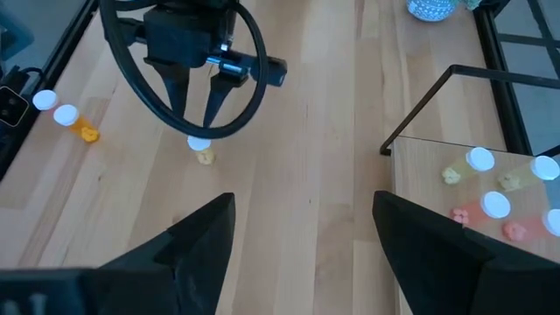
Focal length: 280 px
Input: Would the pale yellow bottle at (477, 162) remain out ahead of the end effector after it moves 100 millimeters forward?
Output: yes
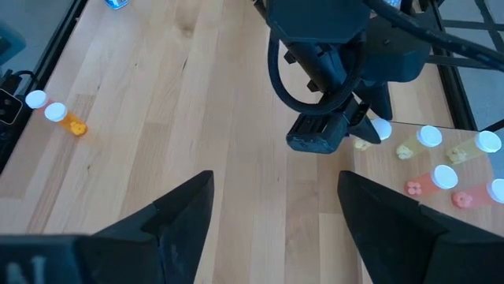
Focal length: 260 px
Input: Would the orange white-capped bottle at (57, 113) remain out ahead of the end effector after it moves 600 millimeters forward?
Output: no
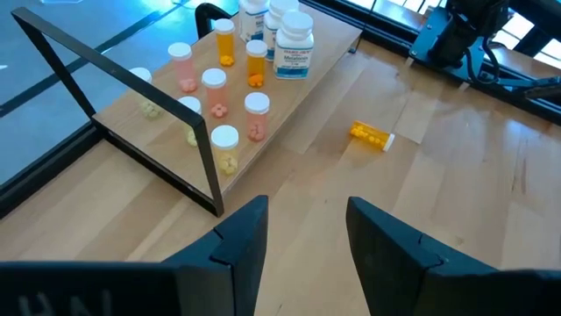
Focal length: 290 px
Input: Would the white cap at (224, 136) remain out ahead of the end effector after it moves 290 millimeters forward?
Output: no
